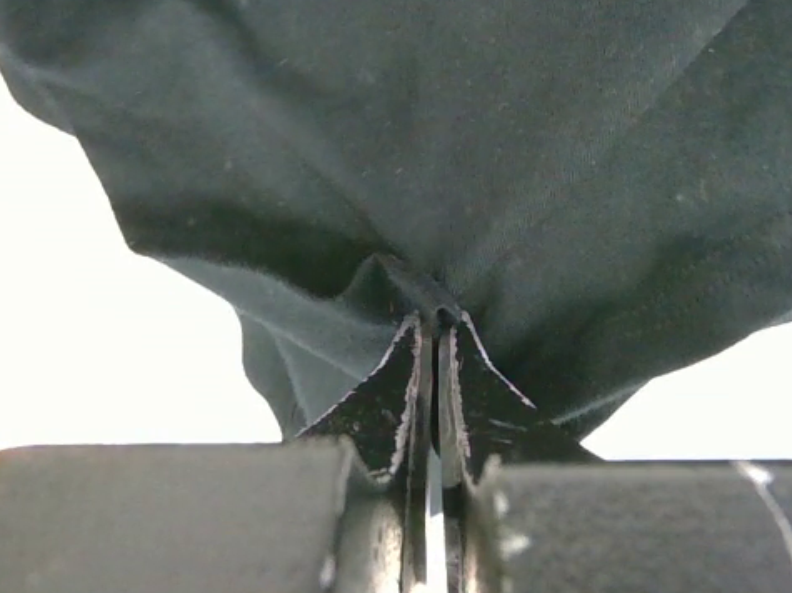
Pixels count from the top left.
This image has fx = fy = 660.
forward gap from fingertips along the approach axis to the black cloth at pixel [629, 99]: 3.4 cm
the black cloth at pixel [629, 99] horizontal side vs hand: Right
